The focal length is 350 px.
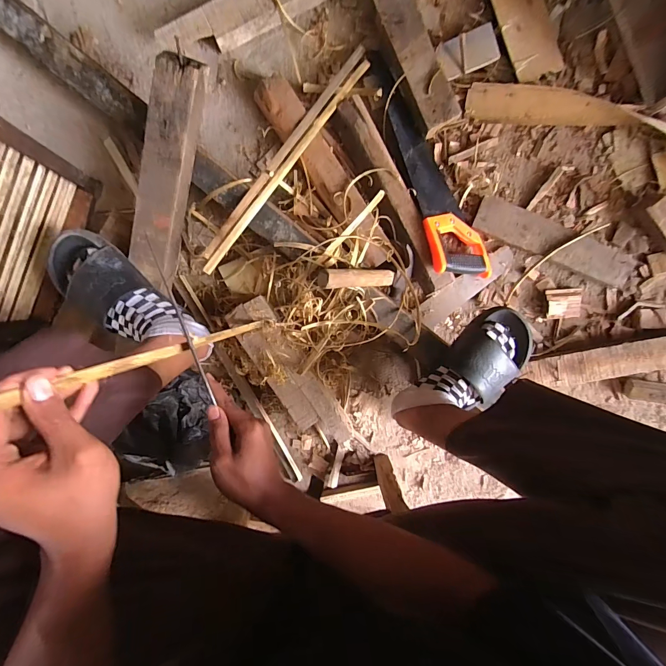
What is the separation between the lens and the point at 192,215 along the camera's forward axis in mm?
661

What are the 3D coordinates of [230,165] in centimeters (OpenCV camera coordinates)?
(-19.0, -31.1, 66.4)

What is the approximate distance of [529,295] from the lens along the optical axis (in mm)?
700

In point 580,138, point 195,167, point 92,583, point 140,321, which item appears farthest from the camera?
point 580,138

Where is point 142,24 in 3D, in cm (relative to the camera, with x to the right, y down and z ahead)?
(-34.1, -55.0, 64.2)

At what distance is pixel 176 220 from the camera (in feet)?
1.972

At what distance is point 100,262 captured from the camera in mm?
544

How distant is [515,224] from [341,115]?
376 mm

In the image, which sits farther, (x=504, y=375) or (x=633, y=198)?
(x=633, y=198)

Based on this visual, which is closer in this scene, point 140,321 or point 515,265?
point 140,321

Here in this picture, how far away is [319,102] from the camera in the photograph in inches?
24.59

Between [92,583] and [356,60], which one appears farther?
[356,60]

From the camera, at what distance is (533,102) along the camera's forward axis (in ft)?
2.130

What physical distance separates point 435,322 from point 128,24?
0.778 m

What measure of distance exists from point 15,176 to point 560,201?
2.975 feet

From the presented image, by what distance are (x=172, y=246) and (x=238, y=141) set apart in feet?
0.769

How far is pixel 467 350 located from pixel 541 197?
34.4 centimetres

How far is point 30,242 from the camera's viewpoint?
57.1 cm

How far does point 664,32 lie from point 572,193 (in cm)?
26.6

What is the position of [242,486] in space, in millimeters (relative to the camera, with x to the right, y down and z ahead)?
(-97, 164, 370)

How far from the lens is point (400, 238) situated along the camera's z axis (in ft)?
2.133

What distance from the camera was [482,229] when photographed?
0.675 metres

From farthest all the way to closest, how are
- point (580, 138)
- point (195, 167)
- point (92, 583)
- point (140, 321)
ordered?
point (580, 138) → point (195, 167) → point (140, 321) → point (92, 583)
